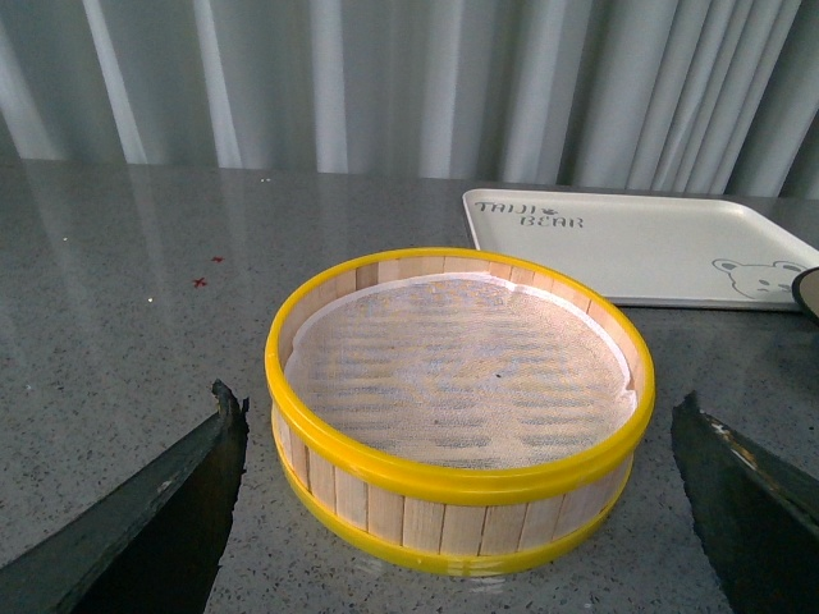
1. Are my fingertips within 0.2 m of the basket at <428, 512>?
yes
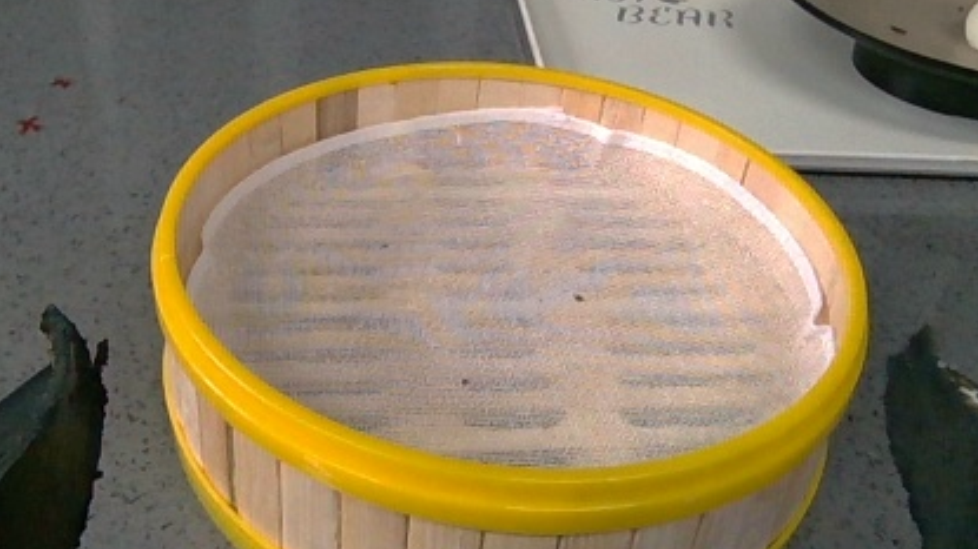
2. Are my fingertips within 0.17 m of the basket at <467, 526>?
yes
